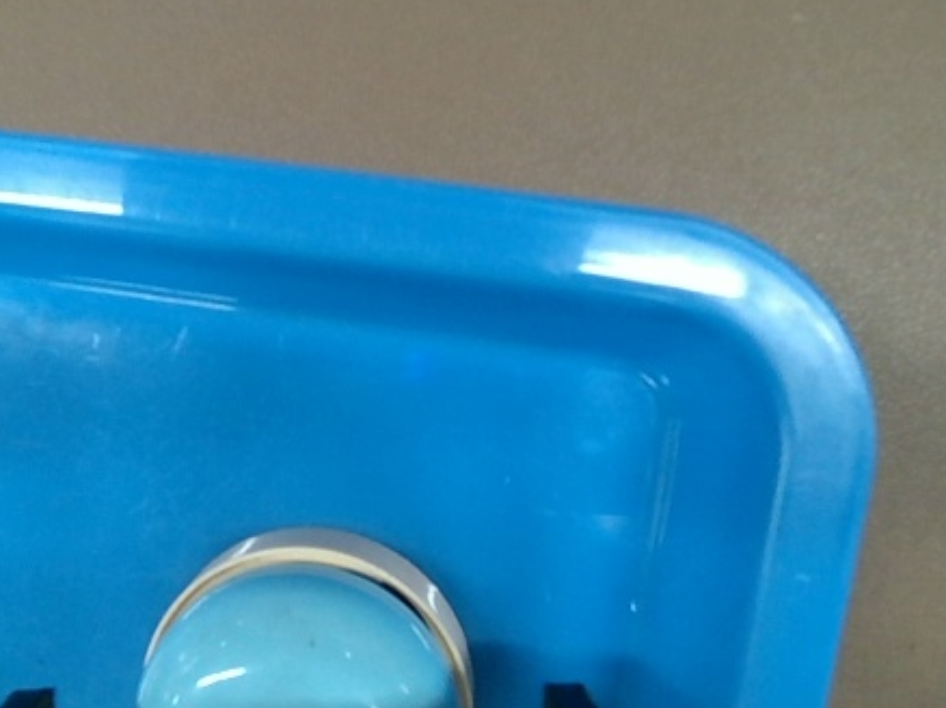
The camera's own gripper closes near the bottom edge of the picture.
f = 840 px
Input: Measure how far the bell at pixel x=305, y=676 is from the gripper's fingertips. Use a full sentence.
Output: The distance separating the bell at pixel x=305, y=676 from the fingertips is 33 mm.
